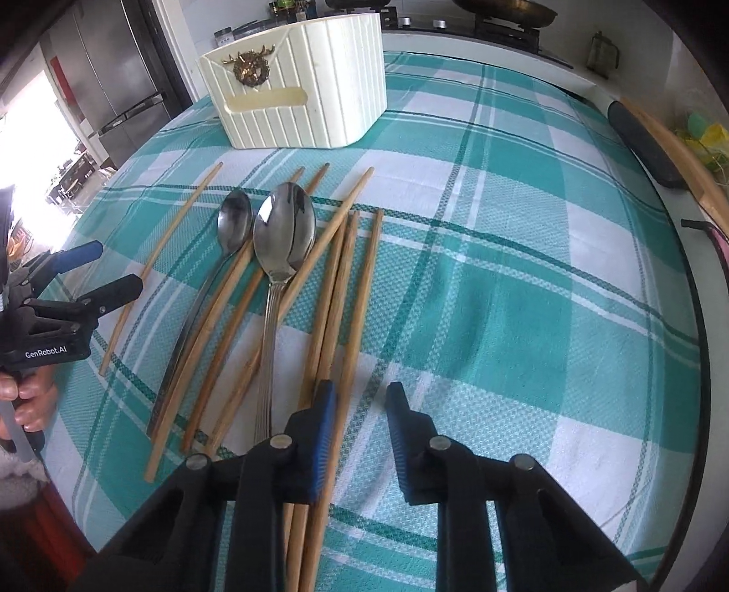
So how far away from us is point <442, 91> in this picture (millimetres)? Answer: Roughly 281 millimetres from the viewpoint.
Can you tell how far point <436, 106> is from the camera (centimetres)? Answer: I'd estimate 25.5 centimetres.
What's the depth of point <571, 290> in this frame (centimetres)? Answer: Depth: 13.8 centimetres.
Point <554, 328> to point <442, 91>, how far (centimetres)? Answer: Roughly 34.9 centimetres in a straight line.
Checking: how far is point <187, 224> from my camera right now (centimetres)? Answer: Its depth is about 20.4 centimetres.
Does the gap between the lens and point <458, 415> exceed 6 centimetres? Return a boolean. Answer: True
